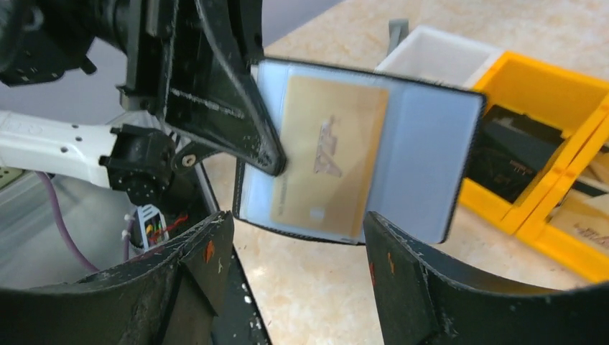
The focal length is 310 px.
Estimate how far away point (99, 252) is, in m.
0.497
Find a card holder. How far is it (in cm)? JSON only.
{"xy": [377, 129], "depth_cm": 16.8}
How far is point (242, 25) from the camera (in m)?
0.179
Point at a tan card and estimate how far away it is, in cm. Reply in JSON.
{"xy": [332, 111], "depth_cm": 16.5}
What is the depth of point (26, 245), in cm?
55.4
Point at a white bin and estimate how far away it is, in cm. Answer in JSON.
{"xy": [438, 57], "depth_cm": 43.7}
